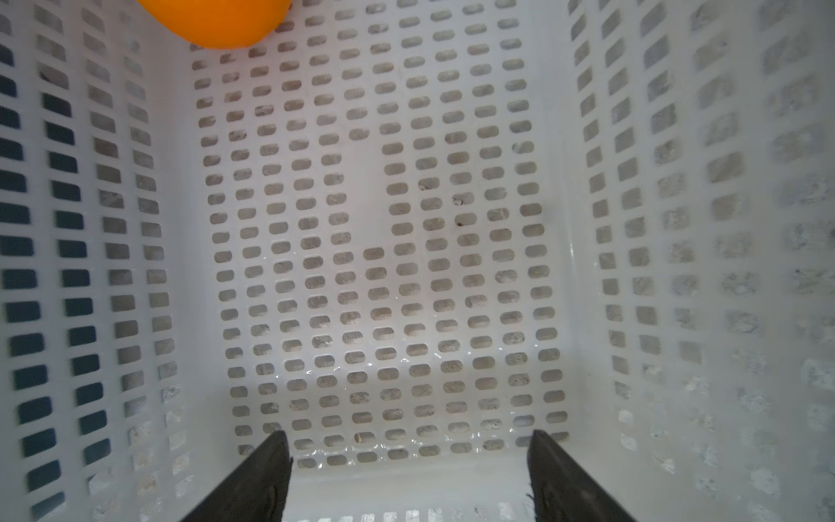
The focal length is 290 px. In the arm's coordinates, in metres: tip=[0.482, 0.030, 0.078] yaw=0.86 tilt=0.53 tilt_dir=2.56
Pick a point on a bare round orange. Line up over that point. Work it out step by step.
Bare round orange: at (218, 24)
Spot straight below the gripper: (414, 390)
Error right in the picture ≈ -0.084 m
Error up in the picture ≈ 0.153 m
Picture right, in the arm's axes = (cos(yaw), sin(yaw)) = (cos(0.86), sin(0.86)) = (0.652, 0.758)
Picture up, in the arm's axes = (-sin(yaw), cos(yaw)) = (-0.758, 0.652)
Move = error right × picture right + error up × picture up = -0.084 × (0.652, 0.758) + 0.153 × (-0.758, 0.652) = (-0.171, 0.036) m
Target = tip + move = (0.482, 0.030) + (-0.171, 0.036) = (0.311, 0.066) m
Length of the move = √((-0.171)² + 0.036²) = 0.175 m
Lined up already (within 0.02 m)? 0.175 ≥ 0.02, so no
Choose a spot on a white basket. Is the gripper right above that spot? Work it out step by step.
White basket: at (413, 232)
Spot straight below the gripper: (414, 390)
Error right in the picture ≈ -0.001 m
Error up in the picture ≈ 0.073 m
Picture right, in the arm's axes = (cos(yaw), sin(yaw)) = (cos(0.86), sin(0.86)) = (0.652, 0.758)
Picture up, in the arm's axes = (-sin(yaw), cos(yaw)) = (-0.758, 0.652)
Move = error right × picture right + error up × picture up = -0.001 × (0.652, 0.758) + 0.073 × (-0.758, 0.652) = (-0.056, 0.047) m
Target = tip + move = (0.482, 0.030) + (-0.056, 0.047) = (0.426, 0.077) m
Length of the move = √((-0.056)² + 0.047²) = 0.073 m
Lined up (within 0.02 m)? 0.073 ≥ 0.02, so no
